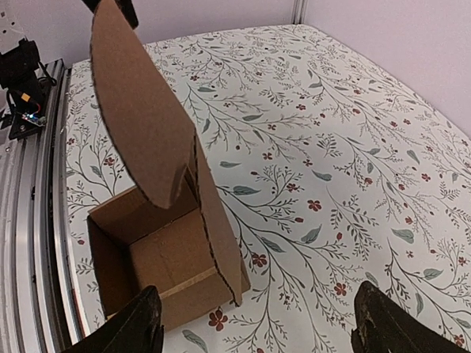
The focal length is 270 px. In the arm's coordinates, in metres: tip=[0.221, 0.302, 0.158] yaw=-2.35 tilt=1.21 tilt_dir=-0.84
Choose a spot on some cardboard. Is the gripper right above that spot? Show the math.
Cardboard: pixel (162, 234)
Where the gripper would land: (233, 341)
Offset right in the image ≈ -0.076 m
Offset up in the image ≈ 0.101 m
Image right, in the arm's axes = (cos(yaw), sin(yaw)) = (cos(-2.35), sin(-2.35)) = (-0.703, -0.711)
Image up, in the arm's axes = (-sin(yaw), cos(yaw)) = (0.711, -0.703)
Move = offset right × image right + offset up × image up = -0.076 × (-0.703, -0.711) + 0.101 × (0.711, -0.703) = (0.125, -0.017) m
New position = tip + move = (0.221, 0.302) + (0.125, -0.017) = (0.346, 0.285) m
Distance to move = √(0.125² + (-0.017)²) = 0.126 m
Lined up (within 0.02 m)? 0.126 ≥ 0.02, so no
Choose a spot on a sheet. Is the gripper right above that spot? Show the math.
Sheet: pixel (349, 184)
Where the gripper would land: (233, 341)
Offset right in the image ≈ 0.145 m
Offset up in the image ≈ 0.184 m
Image right, in the arm's axes = (cos(yaw), sin(yaw)) = (cos(-2.35), sin(-2.35)) = (-0.703, -0.711)
Image up, in the arm's axes = (-sin(yaw), cos(yaw)) = (0.711, -0.703)
Move = offset right × image right + offset up × image up = 0.145 × (-0.703, -0.711) + 0.184 × (0.711, -0.703) = (0.029, -0.232) m
New position = tip + move = (0.221, 0.302) + (0.029, -0.232) = (0.250, 0.070) m
Distance to move = √(0.029² + (-0.232)²) = 0.234 m
Lined up (within 0.02 m)? 0.234 ≥ 0.02, so no
